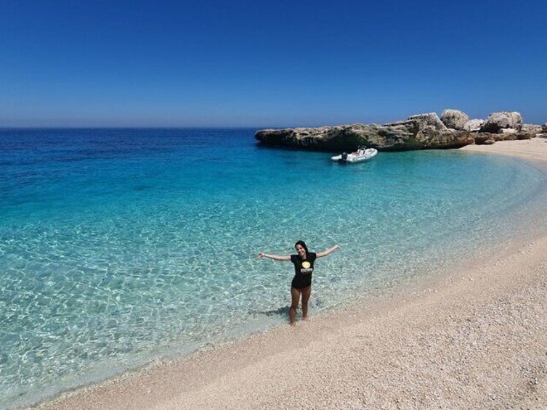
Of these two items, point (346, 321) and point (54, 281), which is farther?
point (54, 281)

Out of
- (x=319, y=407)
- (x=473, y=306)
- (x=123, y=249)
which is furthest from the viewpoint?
(x=123, y=249)

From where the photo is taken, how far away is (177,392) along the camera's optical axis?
5.29 m

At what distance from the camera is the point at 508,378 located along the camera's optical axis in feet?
15.6

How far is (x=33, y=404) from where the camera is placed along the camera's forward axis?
5294 mm

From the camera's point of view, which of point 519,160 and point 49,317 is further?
point 519,160

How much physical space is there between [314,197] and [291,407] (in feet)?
47.8

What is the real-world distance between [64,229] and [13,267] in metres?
3.43

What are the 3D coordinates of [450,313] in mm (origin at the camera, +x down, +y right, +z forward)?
(2379, 3858, 6767)

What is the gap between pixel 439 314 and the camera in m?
6.79

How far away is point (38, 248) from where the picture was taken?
11.3m

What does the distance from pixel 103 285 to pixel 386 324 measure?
7.31 metres

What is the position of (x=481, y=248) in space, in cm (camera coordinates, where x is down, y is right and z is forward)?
(146, 698, 1036)

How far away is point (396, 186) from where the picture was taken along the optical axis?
21.2 metres

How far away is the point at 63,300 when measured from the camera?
26.7 ft

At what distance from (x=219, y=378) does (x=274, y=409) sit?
1.27m

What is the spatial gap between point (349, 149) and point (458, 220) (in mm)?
31077

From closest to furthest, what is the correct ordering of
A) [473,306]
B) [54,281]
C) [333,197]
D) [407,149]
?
[473,306] → [54,281] → [333,197] → [407,149]

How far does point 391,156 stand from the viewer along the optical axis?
3837cm

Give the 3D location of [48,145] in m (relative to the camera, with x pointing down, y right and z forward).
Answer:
(-10.79, -40.71, 59.40)

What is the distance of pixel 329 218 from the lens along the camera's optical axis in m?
14.4

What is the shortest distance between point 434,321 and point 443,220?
26.9 feet

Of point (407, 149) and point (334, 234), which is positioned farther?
point (407, 149)
